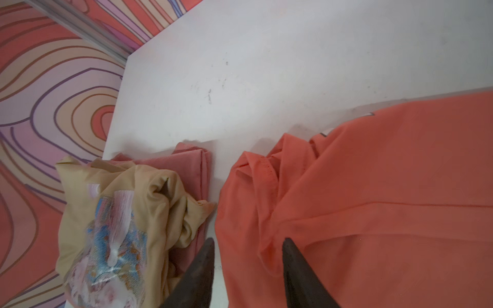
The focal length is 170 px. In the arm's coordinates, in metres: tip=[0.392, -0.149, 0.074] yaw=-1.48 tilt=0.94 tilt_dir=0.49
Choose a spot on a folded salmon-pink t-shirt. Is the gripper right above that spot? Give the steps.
Folded salmon-pink t-shirt: at (197, 162)
Where the gripper would land: (271, 243)
Error right in the picture ≈ -0.083 m
Error up in the picture ≈ 0.073 m
Picture right, in the arm's axes = (cos(yaw), sin(yaw)) = (cos(-1.48), sin(-1.48)) = (0.091, -0.996)
Picture up, in the arm's axes = (-sin(yaw), cos(yaw)) = (0.996, 0.091)
Move = error right · picture right + error up · picture up = -0.083 · (0.091, -0.996) + 0.073 · (0.996, 0.091) = (0.065, 0.089) m
Goal = tip + move = (0.392, -0.149) + (0.065, 0.089) = (0.457, -0.060) m
Distance to move = √(0.065² + 0.089²) = 0.110 m
Lined up (within 0.02 m)? 0.110 ≥ 0.02, so no
